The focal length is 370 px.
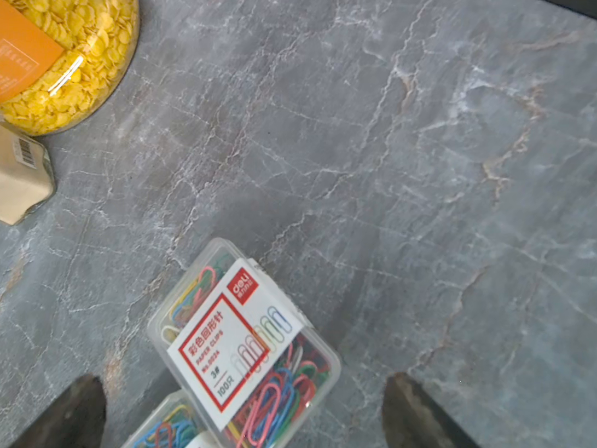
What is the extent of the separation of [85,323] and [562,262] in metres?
0.217

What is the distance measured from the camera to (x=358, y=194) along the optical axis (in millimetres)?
170

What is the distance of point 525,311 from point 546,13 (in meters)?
0.116

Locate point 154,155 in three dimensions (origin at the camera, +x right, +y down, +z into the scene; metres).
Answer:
(-0.086, -0.038, 0.205)

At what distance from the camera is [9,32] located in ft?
0.514

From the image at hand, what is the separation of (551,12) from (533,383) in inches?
5.39

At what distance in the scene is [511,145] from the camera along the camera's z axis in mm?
158

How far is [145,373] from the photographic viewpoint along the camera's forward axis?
0.585ft

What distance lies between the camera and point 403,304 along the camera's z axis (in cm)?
15.6

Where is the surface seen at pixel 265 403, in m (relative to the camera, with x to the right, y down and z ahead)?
(-0.013, 0.059, 0.139)

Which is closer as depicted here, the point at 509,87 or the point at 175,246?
the point at 509,87

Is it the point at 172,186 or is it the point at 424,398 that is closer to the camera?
the point at 424,398

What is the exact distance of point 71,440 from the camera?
0.077 metres

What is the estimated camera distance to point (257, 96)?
195 millimetres

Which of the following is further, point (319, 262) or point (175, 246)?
point (175, 246)

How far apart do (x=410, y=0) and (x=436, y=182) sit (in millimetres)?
89

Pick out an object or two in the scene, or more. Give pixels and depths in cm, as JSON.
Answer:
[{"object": "end case", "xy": [243, 355], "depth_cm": 14.1}]

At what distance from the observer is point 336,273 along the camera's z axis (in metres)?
0.165
